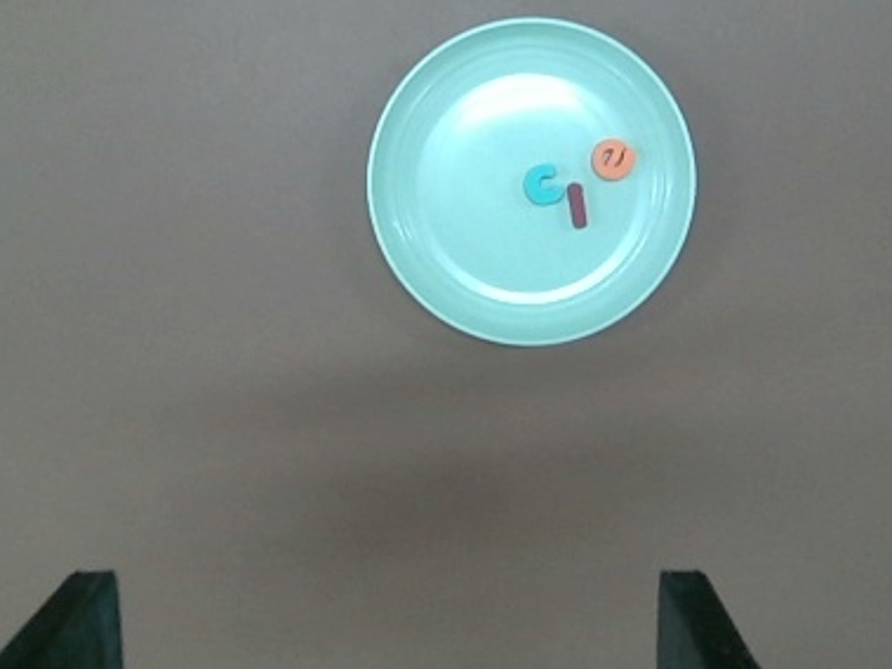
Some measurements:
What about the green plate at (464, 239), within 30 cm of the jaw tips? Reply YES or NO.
NO
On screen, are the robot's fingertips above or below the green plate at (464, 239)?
below
